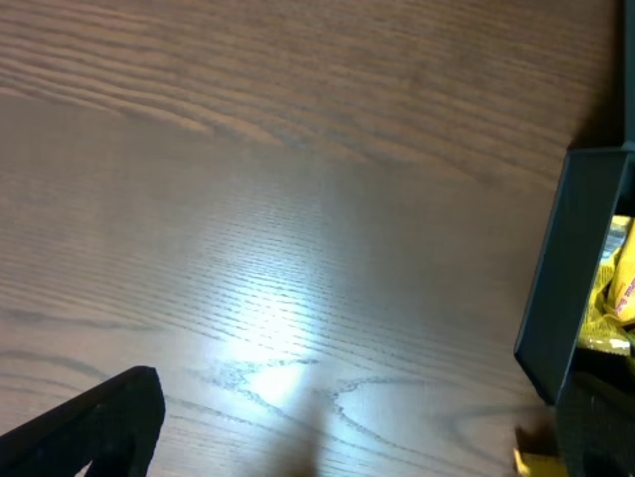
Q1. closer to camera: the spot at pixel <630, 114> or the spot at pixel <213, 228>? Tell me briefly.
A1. The spot at pixel <630, 114>, I think.

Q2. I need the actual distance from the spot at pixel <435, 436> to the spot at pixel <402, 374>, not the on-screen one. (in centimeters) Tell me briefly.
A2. approx 7.1cm

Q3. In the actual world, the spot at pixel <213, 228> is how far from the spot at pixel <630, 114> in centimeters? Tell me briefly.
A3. Around 32.0cm, point to point.

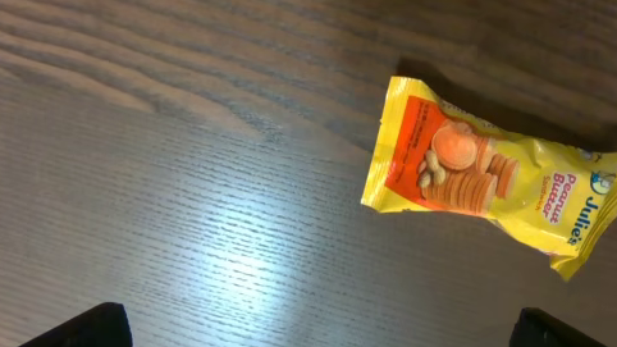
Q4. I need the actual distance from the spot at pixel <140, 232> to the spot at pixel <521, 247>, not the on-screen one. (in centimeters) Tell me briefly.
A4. approx 21.3cm

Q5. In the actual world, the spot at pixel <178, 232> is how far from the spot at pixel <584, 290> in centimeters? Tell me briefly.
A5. Around 22.8cm, point to point.

